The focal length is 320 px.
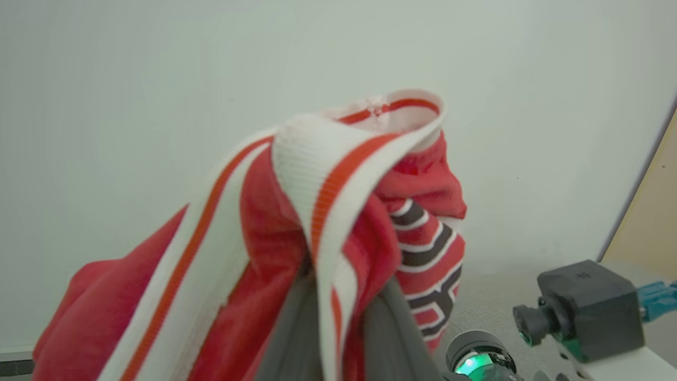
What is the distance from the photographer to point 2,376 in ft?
1.91

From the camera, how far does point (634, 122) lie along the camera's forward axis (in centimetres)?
118.9

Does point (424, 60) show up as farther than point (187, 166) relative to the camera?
Yes

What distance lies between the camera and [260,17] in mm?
583

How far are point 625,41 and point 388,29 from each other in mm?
892

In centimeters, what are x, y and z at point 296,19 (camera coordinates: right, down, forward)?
(-7.9, -32.5, 61.0)

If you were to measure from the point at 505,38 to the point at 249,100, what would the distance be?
2.206 ft

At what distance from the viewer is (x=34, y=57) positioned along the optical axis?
1.537ft

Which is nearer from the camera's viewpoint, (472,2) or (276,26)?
(276,26)

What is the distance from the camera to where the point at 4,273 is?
537 mm

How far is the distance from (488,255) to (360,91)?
0.77 metres

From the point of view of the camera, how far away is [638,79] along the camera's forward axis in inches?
43.41

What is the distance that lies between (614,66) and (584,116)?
0.593 ft

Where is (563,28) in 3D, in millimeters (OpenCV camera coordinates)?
(636, -459, 892)

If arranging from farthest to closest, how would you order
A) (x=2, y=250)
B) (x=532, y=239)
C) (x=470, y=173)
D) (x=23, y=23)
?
(x=532, y=239), (x=470, y=173), (x=2, y=250), (x=23, y=23)

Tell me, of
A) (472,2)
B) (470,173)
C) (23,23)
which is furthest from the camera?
(470,173)

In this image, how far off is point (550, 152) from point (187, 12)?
110.8 centimetres

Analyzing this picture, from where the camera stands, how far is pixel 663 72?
1.14m

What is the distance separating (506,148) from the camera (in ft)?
3.17

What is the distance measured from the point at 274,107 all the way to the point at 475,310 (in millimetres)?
563

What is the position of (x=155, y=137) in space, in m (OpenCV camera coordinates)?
(-0.334, -0.096, 0.575)

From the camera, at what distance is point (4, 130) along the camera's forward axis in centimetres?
48.0

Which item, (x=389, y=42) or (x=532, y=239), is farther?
(x=532, y=239)
